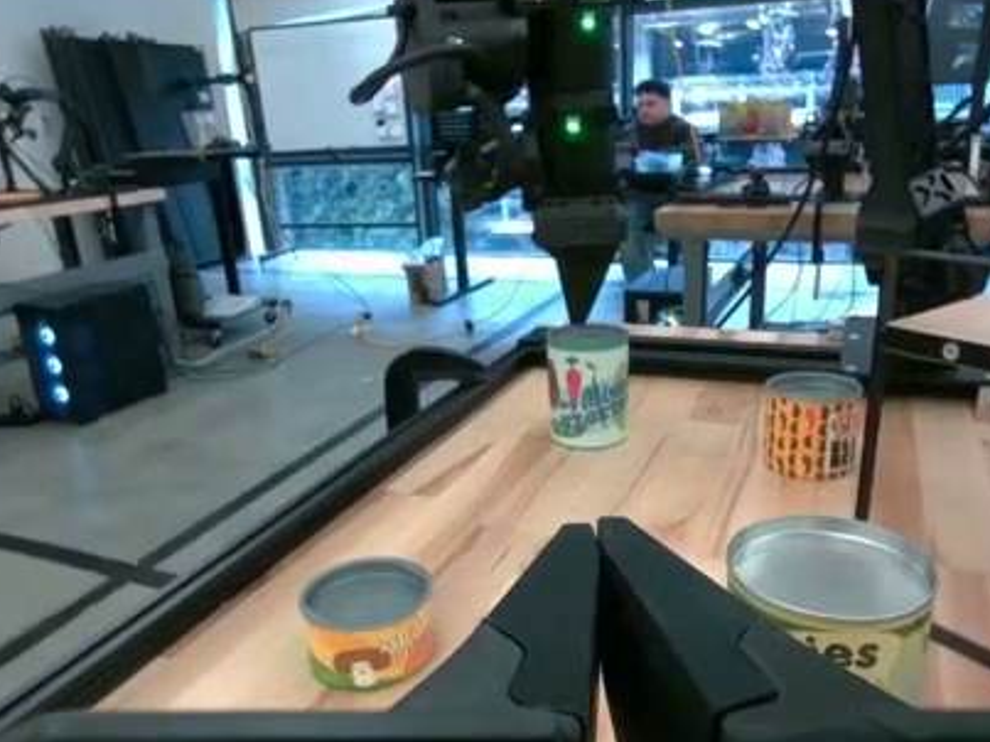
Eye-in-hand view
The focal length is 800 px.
1. Poking the silver-topped can at <834, 598> so it moves away from the image's vertical centre line: right or left side?
left
2. A horizontal scan of the image sees the short yellow-labelled can at <369, 627> before the silver-topped can at <834, 598>. At which edge, left or right, does the scan finish?
right
3. Which word, left or right, makes 'the short yellow-labelled can at <369, 627> is not to the ___ of the gripper' false from the camera's view?
left
